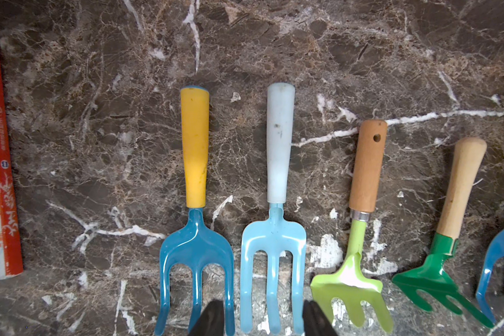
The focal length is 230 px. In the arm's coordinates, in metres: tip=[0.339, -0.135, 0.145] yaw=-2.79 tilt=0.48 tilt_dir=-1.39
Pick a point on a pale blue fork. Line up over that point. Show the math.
Pale blue fork: at (273, 255)
Going straight down, the gripper lands at: (252, 240)
Gap right in the picture: about 0.021 m
Gap up in the picture: about -0.014 m
Picture right, in the arm's axes = (cos(yaw), sin(yaw)) = (cos(-2.79), sin(-2.79)) = (-0.939, -0.344)
Picture up, in the arm's axes = (-sin(yaw), cos(yaw)) = (0.344, -0.939)
Move = gap right * picture right + gap up * picture up = 0.021 * (-0.939, -0.344) + (-0.014) * (0.344, -0.939) = (-0.025, 0.006) m
Goal = tip + move = (0.339, -0.135) + (-0.025, 0.006) = (0.314, -0.129) m
Distance to move = sqrt((-0.025)^2 + 0.006^2) = 0.026 m
Lined up to begin with (within 0.02 m)? 0.026 >= 0.02, so no
